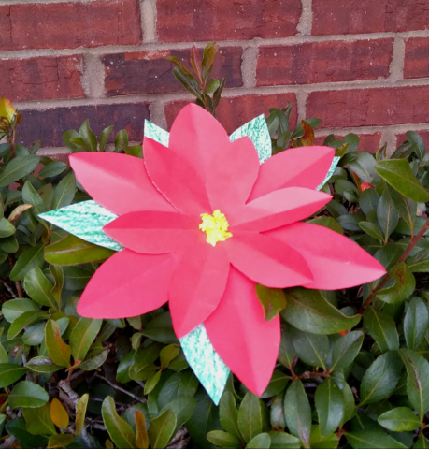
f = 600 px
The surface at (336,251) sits 47 centimeters from the camera.
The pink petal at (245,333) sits 45 centimeters from the camera.
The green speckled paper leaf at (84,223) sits 49 centimeters from the camera.
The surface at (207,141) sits 53 centimeters from the camera.
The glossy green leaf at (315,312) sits 46 centimeters from the camera.
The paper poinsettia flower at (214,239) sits 49 centimeters from the camera.
